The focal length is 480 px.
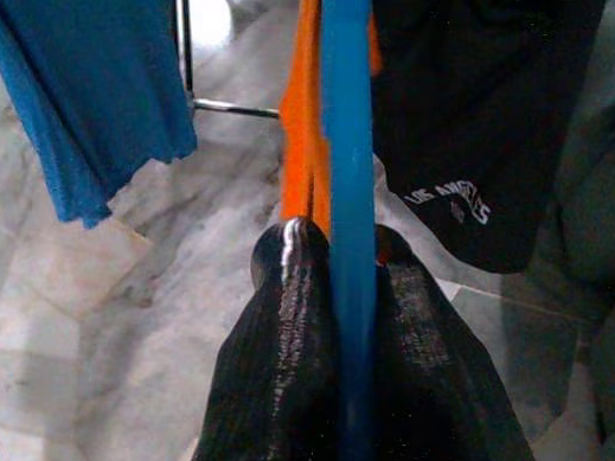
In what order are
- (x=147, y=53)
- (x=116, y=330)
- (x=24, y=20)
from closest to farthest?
(x=24, y=20) → (x=147, y=53) → (x=116, y=330)

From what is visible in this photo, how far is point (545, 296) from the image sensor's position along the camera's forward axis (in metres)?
0.910

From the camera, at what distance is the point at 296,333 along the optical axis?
6.0 centimetres

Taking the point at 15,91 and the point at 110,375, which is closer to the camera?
the point at 15,91

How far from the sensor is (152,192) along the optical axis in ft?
3.453

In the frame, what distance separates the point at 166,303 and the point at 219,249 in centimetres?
15.0

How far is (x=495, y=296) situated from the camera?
91.3cm

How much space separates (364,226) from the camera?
7.1 centimetres

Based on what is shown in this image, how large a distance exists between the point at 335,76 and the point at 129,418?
828 mm

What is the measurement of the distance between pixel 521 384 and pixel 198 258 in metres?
0.629

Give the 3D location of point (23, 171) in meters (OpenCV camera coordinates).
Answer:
(-0.644, -0.134, 1.079)

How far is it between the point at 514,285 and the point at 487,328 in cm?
11.2

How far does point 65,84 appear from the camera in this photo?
575 mm

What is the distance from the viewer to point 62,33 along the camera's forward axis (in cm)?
54.1

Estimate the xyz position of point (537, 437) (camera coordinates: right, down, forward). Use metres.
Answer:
(0.370, 0.335, 0.783)

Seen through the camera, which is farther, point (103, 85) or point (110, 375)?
point (110, 375)

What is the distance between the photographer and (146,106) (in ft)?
2.331

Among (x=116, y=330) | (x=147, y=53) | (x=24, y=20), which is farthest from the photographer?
(x=116, y=330)

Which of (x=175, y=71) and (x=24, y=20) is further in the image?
(x=175, y=71)

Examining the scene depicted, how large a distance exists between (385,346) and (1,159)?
1274 mm

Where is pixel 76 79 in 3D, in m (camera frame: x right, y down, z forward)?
(-0.283, -0.184, 0.586)

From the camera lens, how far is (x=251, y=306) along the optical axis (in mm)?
67

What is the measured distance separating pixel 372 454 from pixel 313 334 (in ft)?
0.056
